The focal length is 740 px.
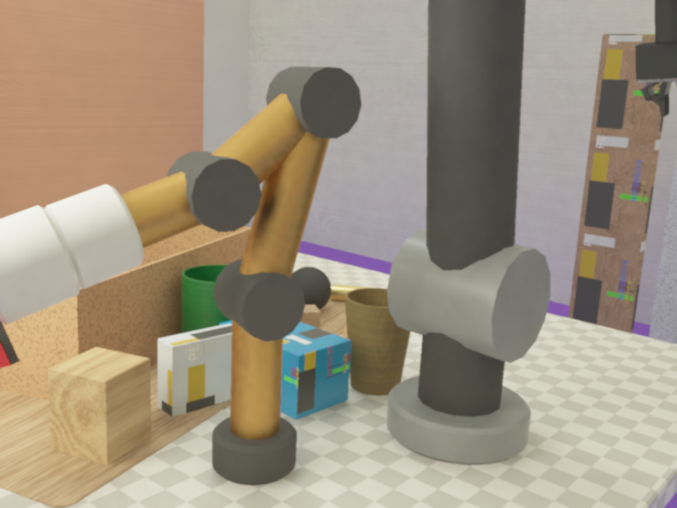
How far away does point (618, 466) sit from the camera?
0.672 m

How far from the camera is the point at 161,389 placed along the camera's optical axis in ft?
2.401

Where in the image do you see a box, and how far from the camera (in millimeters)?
[195,370], 729 millimeters

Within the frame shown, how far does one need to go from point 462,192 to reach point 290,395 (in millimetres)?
266

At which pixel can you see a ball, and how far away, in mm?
(313, 285), 1044 mm

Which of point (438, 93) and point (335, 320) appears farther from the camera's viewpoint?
point (335, 320)

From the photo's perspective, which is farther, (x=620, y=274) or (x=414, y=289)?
(x=620, y=274)

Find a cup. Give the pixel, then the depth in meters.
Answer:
[374,342], 0.781 meters

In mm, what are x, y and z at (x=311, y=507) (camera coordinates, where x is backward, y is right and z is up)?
(-582, -21, -199)

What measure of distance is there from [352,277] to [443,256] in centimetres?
64.9

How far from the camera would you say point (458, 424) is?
66.1 centimetres

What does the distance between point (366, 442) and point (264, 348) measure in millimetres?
164

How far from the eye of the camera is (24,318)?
2.415ft

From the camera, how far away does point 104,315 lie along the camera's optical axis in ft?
2.472

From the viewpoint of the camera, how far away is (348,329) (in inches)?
31.61

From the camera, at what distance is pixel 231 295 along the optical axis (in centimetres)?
58.9

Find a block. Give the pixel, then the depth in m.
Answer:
(100, 405), 0.616 m

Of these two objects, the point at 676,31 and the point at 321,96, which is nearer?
the point at 321,96

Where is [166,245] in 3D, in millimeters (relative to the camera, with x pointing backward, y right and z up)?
(-1108, -258, 13)

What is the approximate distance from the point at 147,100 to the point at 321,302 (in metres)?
0.684

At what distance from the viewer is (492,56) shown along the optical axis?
0.591 meters
